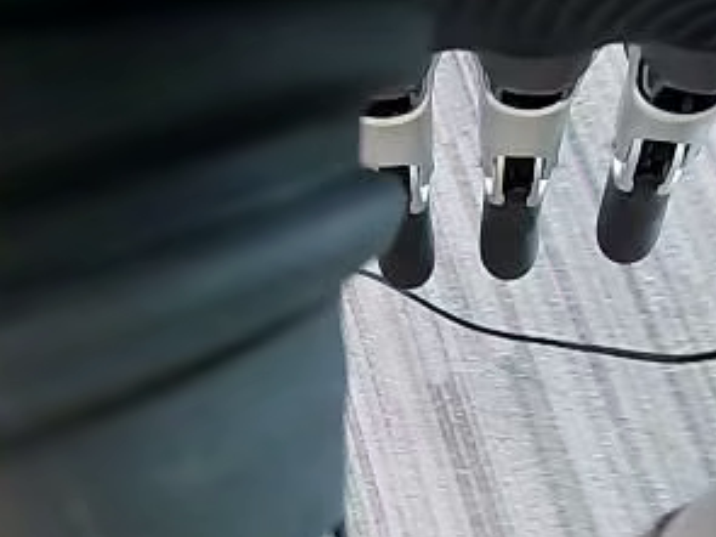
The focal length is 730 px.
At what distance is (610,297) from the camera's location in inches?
21.70

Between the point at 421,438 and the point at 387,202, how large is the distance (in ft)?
1.83

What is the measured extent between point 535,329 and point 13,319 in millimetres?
551

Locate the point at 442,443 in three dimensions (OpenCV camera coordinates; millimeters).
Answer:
(70, 144, 594)

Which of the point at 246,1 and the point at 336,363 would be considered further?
the point at 336,363

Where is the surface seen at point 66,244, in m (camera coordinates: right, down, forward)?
(-0.019, -0.001, 0.052)

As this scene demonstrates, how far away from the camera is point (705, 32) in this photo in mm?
89

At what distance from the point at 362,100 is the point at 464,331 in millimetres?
555

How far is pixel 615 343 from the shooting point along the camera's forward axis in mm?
545

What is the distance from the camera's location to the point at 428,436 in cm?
60.2

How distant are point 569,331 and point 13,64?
552 mm

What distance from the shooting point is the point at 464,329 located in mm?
606

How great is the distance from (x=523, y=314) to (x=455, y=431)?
0.11m

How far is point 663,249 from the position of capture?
544mm

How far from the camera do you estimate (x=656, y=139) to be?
0.14 meters

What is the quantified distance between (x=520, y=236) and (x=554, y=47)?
9.9 cm

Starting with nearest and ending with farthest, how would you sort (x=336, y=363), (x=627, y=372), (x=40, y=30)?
(x=40, y=30) < (x=336, y=363) < (x=627, y=372)

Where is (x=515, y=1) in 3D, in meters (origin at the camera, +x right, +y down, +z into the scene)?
(0.016, -0.028, 0.077)

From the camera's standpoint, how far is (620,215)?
0.547 ft

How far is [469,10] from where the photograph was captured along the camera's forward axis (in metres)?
0.08

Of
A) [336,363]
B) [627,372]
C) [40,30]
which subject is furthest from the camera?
[627,372]

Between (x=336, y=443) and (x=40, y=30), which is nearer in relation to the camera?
(x=40, y=30)

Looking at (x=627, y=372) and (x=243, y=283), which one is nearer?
(x=243, y=283)
